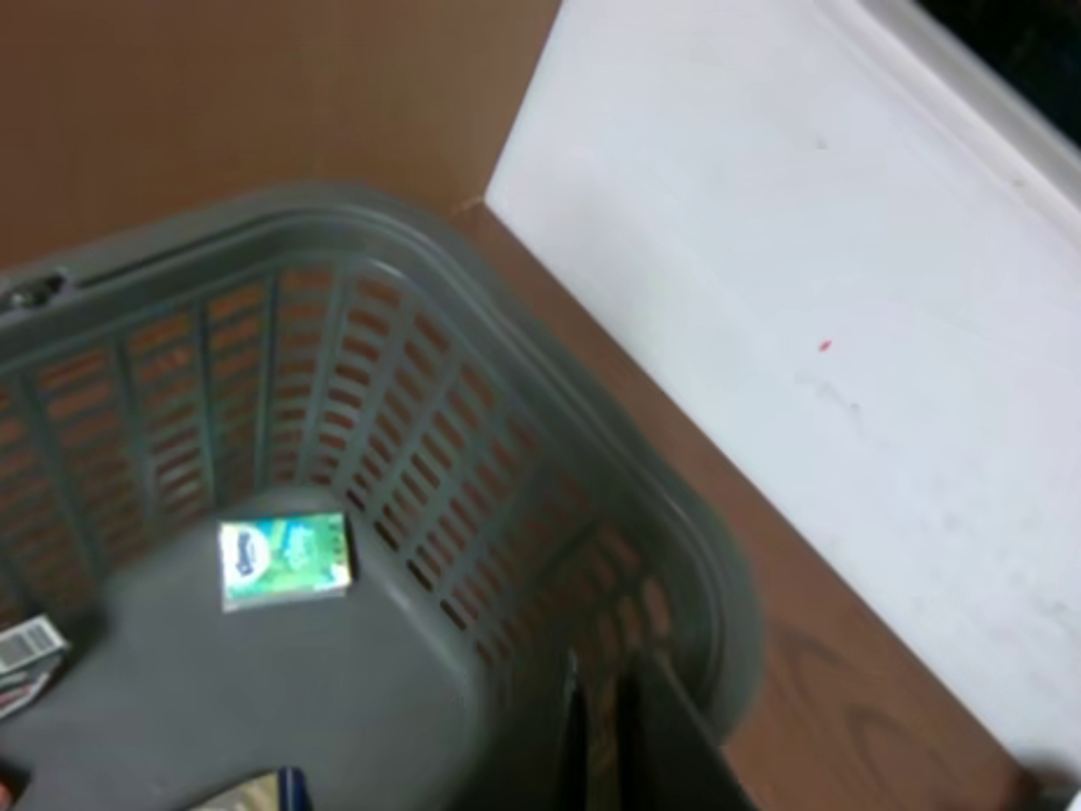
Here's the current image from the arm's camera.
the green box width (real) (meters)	0.077
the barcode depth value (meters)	0.384
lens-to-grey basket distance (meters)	0.348
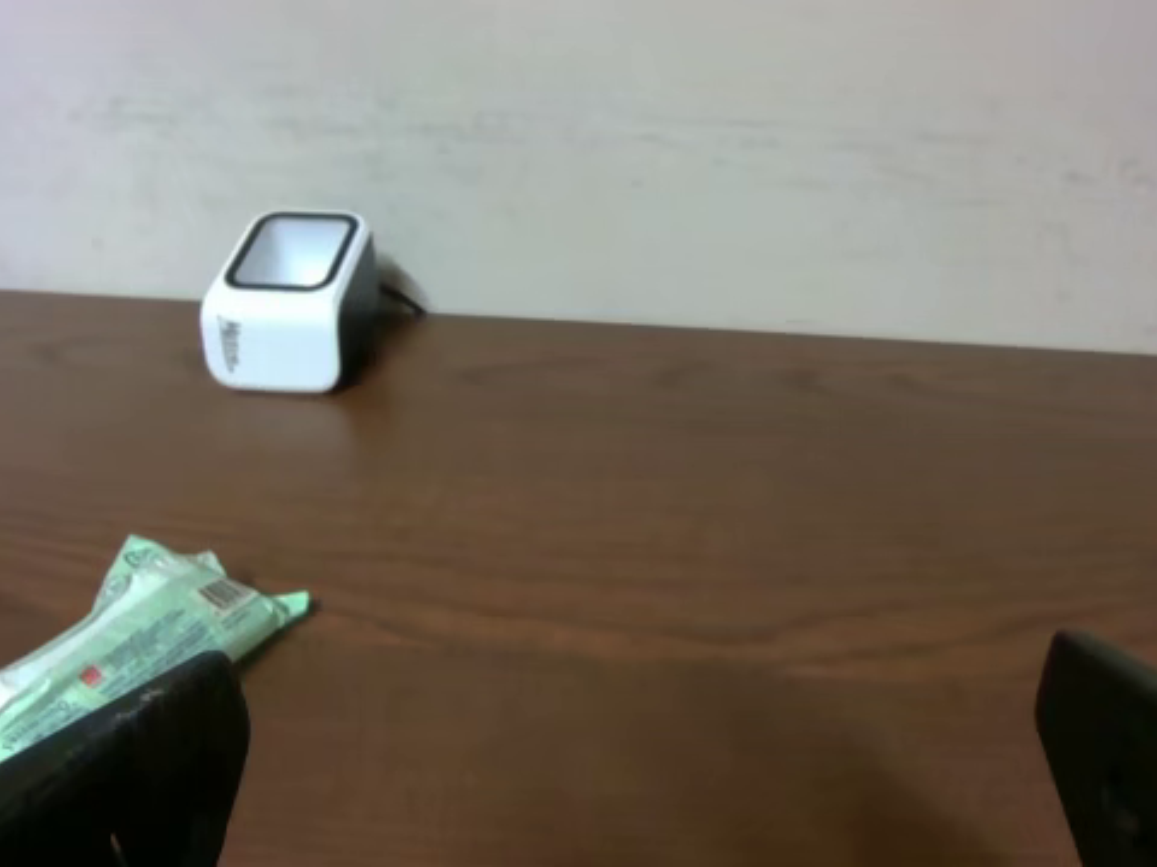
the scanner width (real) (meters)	0.112
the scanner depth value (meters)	0.474
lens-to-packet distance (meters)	0.270
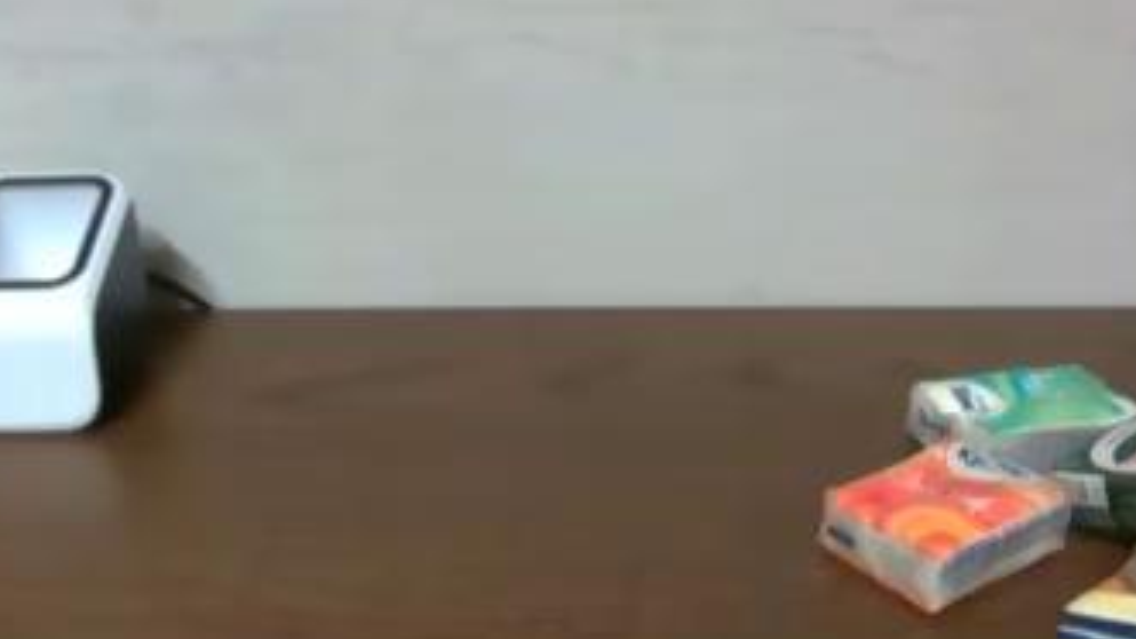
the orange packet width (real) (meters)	0.070
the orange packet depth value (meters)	0.378
